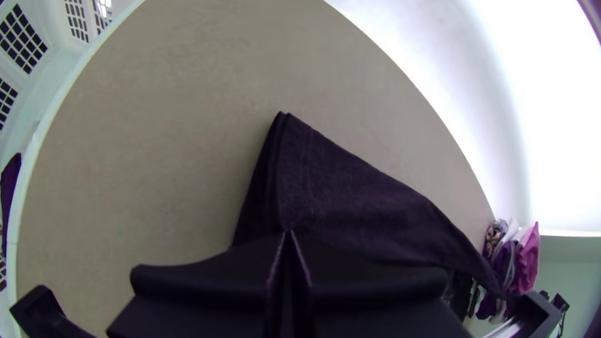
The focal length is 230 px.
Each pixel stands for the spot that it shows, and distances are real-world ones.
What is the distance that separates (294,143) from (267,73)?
7.3 cm

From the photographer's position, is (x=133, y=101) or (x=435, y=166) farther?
(x=435, y=166)

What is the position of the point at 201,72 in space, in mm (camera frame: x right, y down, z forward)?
(-86, -87, 174)

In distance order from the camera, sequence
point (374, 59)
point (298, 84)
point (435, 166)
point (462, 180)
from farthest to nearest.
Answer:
point (462, 180) → point (435, 166) → point (374, 59) → point (298, 84)

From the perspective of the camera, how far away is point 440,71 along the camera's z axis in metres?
0.354

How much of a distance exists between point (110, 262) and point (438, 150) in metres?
0.469

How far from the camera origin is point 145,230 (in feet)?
0.476

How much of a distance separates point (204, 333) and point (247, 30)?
241 millimetres

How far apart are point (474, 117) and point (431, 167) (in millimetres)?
243

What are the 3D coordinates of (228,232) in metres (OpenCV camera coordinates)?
(-0.060, 0.053, 0.178)

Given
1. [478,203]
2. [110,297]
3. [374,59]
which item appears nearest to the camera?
[110,297]

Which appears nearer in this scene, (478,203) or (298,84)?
(298,84)

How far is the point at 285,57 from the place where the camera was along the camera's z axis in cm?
21.4

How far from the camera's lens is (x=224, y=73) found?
184mm

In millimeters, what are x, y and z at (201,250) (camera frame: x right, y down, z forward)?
(-81, 67, 166)

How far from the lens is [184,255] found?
0.520 ft

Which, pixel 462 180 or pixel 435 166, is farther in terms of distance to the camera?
pixel 462 180

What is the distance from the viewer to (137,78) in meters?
0.146

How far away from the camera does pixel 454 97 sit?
39.0 cm

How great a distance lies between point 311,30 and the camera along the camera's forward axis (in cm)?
23.2

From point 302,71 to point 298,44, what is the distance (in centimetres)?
3.4

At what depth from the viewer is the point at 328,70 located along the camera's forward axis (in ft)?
0.779

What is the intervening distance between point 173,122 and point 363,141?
0.651 feet
